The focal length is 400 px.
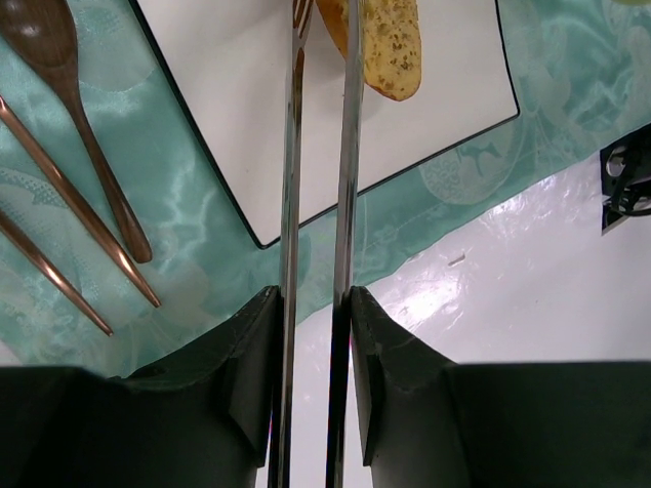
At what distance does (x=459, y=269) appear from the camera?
35.0cm

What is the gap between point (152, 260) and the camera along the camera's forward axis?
251 millimetres

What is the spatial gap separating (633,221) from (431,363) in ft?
1.532

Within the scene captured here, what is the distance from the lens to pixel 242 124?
23.3 cm

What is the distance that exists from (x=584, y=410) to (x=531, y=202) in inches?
14.45

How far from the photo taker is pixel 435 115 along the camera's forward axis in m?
0.279

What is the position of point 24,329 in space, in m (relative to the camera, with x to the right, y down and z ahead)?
(-0.179, 0.051, 0.236)

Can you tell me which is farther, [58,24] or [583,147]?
[583,147]

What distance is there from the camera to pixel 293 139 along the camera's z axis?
0.814 feet

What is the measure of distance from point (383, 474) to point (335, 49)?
22.9 cm

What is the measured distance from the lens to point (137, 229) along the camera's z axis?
9.44 inches

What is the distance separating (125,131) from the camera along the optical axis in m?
0.220

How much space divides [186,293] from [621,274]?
1.531 ft

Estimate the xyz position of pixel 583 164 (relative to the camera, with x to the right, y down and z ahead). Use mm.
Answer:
(238, -73, 365)

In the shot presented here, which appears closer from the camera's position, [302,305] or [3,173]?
[3,173]

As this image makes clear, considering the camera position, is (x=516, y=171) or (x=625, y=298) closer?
(x=516, y=171)

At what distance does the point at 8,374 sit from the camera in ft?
0.111
